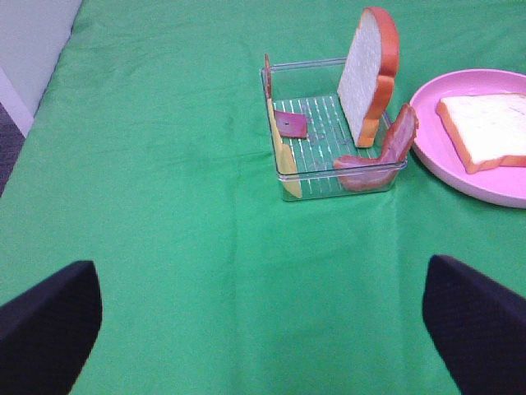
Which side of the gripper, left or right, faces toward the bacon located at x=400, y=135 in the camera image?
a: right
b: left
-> a
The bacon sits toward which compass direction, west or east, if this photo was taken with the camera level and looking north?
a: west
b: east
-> b
